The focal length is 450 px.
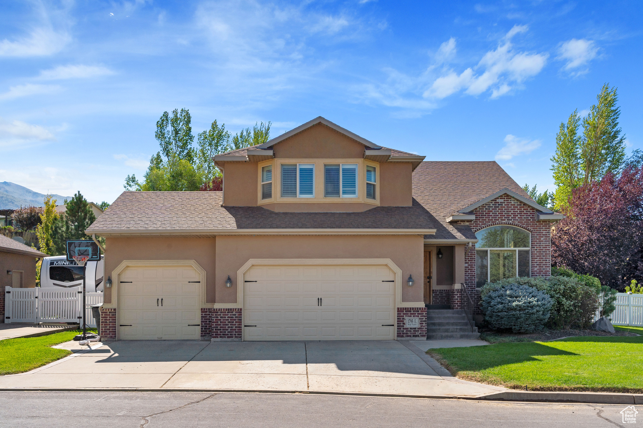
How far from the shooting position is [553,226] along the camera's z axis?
83.5ft

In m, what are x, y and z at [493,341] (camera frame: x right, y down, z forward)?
(5.11, 3.80, 13.48)

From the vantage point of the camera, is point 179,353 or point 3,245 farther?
point 3,245

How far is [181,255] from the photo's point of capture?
14016 mm

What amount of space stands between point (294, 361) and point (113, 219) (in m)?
7.58

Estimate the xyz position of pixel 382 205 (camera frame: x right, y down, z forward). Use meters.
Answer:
(2.07, -0.30, 15.38)

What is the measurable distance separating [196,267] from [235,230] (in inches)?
69.0

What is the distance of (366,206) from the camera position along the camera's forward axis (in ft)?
49.2

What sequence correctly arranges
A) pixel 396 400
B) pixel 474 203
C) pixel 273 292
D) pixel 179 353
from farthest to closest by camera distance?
pixel 474 203, pixel 273 292, pixel 179 353, pixel 396 400

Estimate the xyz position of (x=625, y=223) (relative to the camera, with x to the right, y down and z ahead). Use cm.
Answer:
(1512, 47, 2253)

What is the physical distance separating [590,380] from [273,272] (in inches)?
336

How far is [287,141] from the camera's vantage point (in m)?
14.9

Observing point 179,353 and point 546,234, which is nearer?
point 179,353

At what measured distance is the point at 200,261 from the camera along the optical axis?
14.0 m

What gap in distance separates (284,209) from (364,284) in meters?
3.53

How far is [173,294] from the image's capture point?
45.7ft

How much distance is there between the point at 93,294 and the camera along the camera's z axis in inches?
661

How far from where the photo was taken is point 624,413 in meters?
7.37

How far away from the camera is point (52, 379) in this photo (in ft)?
30.4

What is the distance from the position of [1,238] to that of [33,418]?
55.8 ft

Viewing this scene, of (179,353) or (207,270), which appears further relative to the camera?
(207,270)

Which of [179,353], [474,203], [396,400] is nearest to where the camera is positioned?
[396,400]

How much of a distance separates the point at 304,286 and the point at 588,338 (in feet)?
29.0
